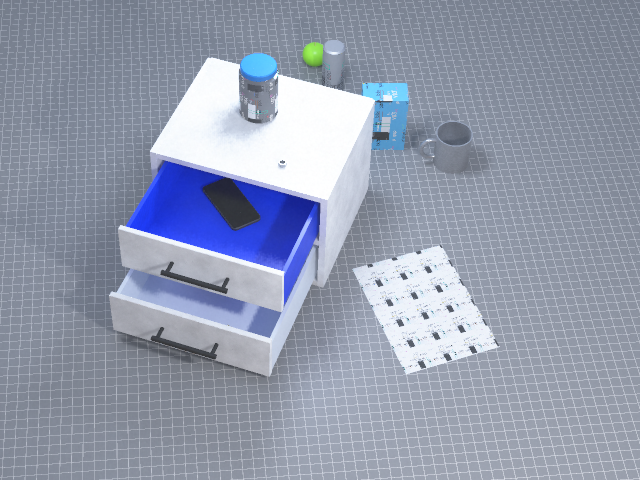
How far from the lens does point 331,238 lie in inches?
112.52

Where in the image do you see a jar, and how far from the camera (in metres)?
(258,88), 2.774 metres

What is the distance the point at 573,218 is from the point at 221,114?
829 millimetres

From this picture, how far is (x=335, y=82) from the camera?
3289 mm

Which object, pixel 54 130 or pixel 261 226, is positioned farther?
pixel 54 130

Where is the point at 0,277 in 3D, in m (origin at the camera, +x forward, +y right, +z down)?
(2.908, -0.678, 0.080)

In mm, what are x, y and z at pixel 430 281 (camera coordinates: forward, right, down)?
(2936, 237, 89)

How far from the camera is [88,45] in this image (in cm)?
341.8

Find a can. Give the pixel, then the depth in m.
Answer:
(333, 64), 3.246 m

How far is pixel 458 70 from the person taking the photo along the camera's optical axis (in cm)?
339.6

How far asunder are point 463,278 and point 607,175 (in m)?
0.48

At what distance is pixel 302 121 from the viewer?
286.3cm

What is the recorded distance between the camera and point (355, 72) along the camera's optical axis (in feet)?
11.09

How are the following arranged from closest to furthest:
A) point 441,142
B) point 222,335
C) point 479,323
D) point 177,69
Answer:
point 222,335
point 479,323
point 441,142
point 177,69

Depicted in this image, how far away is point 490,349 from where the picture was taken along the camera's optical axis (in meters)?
2.82

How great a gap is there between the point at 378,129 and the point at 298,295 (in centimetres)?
53.5

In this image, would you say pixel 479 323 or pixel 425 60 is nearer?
pixel 479 323

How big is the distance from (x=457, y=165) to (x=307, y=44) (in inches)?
20.56

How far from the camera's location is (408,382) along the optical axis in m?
2.76
